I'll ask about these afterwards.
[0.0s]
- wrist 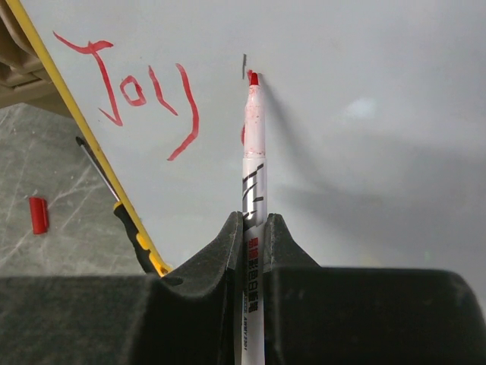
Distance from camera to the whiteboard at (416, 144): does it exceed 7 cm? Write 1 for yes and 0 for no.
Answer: 1
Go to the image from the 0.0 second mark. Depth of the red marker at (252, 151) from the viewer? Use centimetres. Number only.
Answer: 13
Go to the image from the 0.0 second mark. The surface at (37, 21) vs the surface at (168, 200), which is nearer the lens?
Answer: surface at (37, 21)
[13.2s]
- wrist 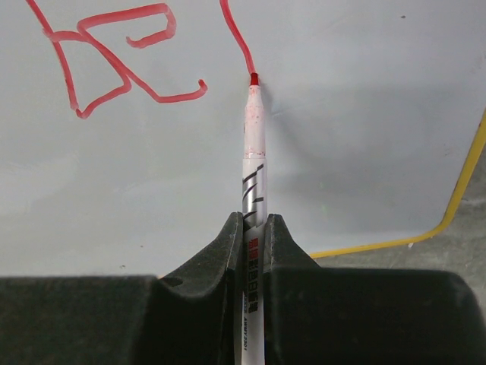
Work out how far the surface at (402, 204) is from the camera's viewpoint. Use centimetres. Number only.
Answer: 20
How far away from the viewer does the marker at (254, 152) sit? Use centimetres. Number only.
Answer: 13
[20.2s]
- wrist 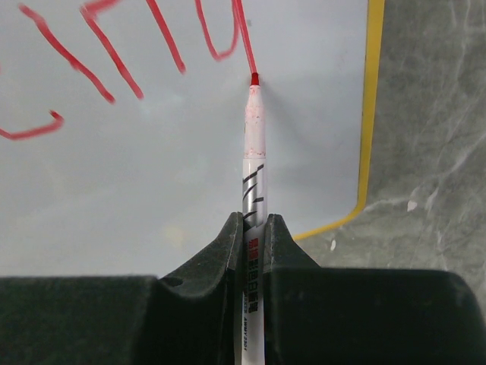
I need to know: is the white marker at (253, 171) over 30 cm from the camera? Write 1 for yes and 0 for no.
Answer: 0
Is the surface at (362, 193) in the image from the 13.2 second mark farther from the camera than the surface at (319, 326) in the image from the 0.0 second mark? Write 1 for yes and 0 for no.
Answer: 1
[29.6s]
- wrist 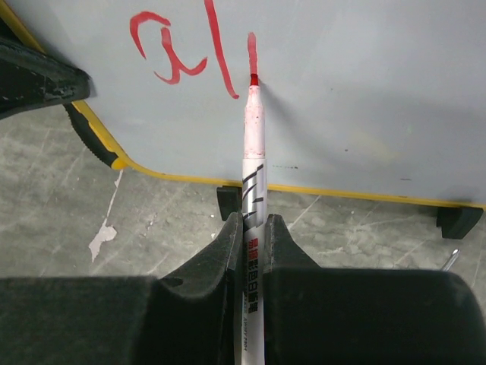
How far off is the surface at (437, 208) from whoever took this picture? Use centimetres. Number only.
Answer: 22
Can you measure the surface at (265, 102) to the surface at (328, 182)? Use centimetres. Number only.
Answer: 8
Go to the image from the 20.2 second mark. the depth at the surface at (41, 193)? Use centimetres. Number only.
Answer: 17
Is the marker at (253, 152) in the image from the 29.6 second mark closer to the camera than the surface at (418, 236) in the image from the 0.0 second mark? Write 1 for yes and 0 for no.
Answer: 1
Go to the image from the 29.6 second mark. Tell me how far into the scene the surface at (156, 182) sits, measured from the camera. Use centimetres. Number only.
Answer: 26
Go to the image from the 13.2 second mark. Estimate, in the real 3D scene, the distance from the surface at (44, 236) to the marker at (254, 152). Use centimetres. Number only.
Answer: 17
